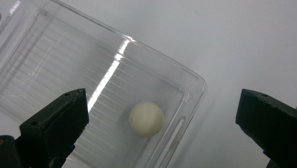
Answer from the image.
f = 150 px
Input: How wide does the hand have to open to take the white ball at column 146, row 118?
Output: Around 4.6 cm, I'd say.
